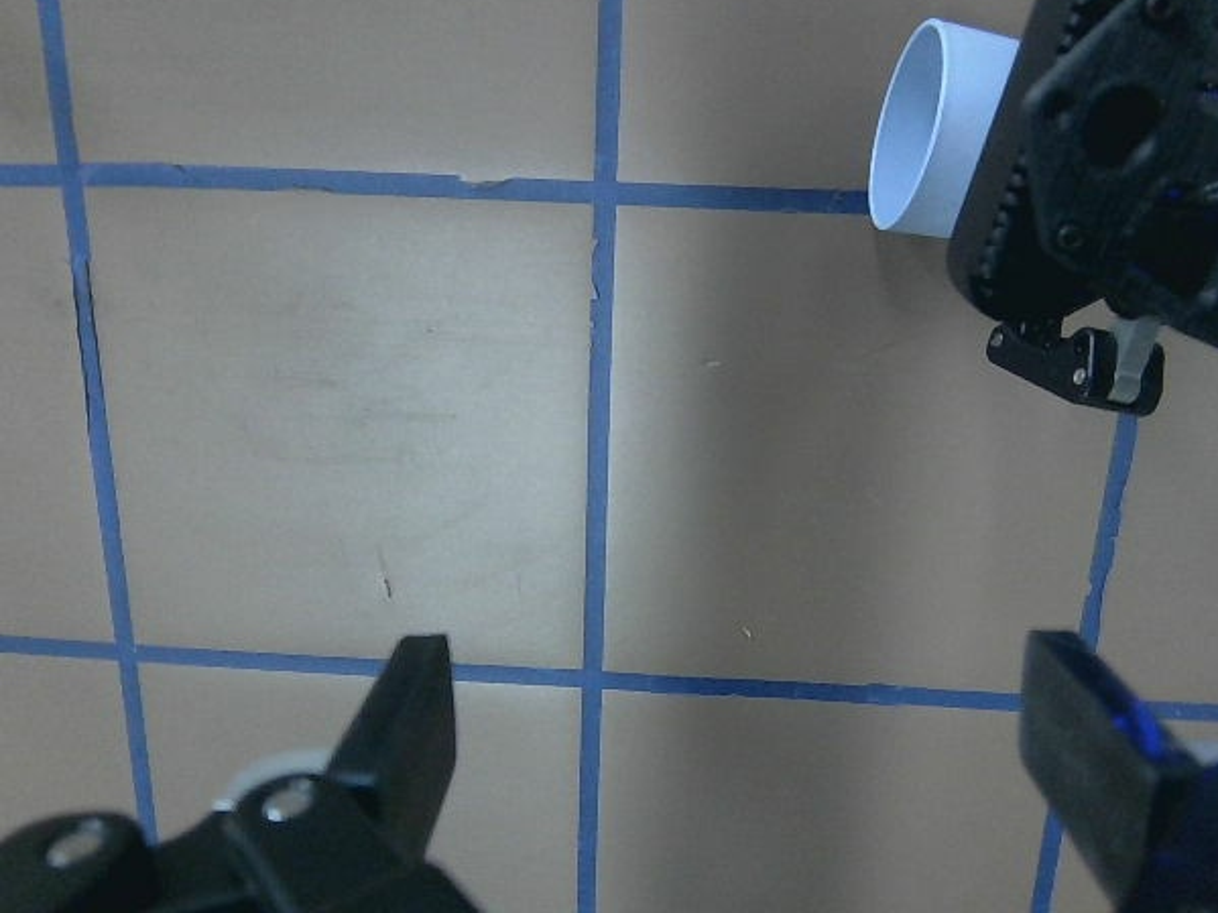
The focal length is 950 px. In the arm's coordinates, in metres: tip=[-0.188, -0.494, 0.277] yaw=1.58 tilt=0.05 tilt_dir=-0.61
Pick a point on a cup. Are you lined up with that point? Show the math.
Cup: pixel (950, 74)
Going straight down, the gripper lands at: (722, 357)
Error right in the picture ~ 0.078 m
Error up in the picture ~ 0.111 m
Picture right, in the arm's axes = (cos(yaw), sin(yaw)) = (cos(1.58), sin(1.58)) = (-0.009, 1.000)
Picture up, in the arm's axes = (-sin(yaw), cos(yaw)) = (-1.000, -0.009)
Move = error right * picture right + error up * picture up = 0.078 * (-0.009, 1.000) + 0.111 * (-1.000, -0.009) = (-0.112, 0.077) m
Goal = tip + move = (-0.188, -0.494) + (-0.112, 0.077) = (-0.300, -0.417) m
Distance to move = sqrt((-0.112)**2 + 0.077**2) = 0.136 m
Lined up (within 0.02 m)? 0.136 >= 0.02, so no
